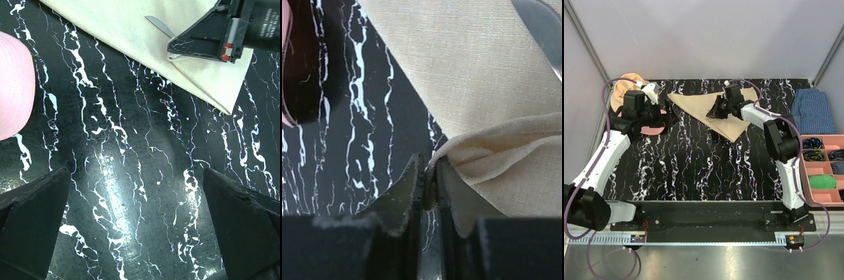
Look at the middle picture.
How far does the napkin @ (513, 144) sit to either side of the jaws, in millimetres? Estimate: 40 millimetres to the right.
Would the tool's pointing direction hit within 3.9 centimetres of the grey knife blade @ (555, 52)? Nope.
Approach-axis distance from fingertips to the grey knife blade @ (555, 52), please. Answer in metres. 0.039 metres along the approach axis.
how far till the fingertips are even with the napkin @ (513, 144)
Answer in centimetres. Close to 1.0 centimetres.
